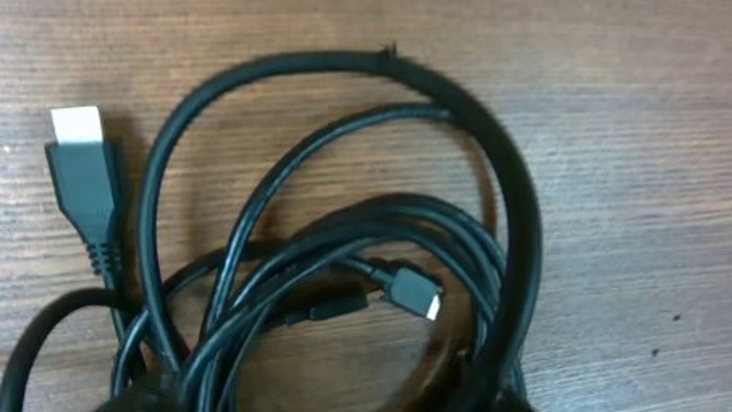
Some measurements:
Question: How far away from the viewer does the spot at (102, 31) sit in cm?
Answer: 15.6 cm.

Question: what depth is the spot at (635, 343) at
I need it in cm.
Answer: 24.1 cm.

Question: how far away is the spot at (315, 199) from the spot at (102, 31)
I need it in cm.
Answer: 8.6 cm.

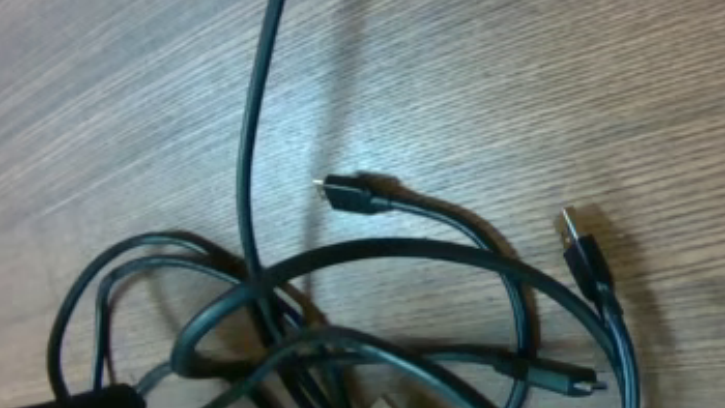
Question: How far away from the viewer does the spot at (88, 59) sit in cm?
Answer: 36.0 cm.

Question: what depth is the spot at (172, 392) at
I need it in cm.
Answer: 35.4 cm.

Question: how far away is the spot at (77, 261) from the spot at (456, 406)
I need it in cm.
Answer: 23.1 cm.

